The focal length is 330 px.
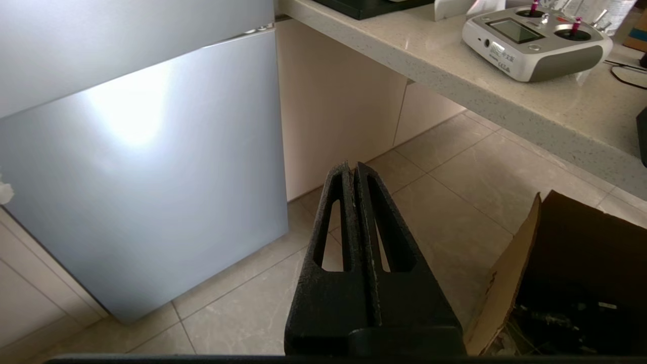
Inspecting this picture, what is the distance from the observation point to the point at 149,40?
603 millimetres

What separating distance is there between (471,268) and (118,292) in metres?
1.188

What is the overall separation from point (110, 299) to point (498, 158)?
1769 mm

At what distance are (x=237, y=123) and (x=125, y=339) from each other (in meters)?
0.763

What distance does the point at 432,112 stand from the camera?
1669 mm

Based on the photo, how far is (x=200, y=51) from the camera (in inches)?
26.49

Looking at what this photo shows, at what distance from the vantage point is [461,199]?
59.08 inches

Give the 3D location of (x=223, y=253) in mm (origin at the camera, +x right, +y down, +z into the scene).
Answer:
(-337, 233, 1083)

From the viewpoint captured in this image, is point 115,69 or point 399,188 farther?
point 399,188

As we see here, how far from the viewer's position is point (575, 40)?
0.485 metres

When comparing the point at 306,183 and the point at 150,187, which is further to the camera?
the point at 306,183

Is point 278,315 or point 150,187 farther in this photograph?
point 278,315

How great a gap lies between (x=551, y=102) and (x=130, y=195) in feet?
2.738

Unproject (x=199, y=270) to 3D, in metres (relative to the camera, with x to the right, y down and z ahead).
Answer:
(-0.407, 0.281, 1.053)

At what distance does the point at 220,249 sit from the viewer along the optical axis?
3.494 ft

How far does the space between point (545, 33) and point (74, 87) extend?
0.788 meters

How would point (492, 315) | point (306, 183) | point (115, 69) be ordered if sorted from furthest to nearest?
point (306, 183) > point (492, 315) > point (115, 69)

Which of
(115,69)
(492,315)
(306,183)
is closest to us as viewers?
(115,69)

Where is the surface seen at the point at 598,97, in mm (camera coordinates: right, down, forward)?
(391, -123, 461)

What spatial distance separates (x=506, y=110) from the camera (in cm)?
46.5

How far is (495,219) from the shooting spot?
55.92 inches

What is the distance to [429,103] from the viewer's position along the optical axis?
159.6cm

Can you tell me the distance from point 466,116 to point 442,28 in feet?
4.876
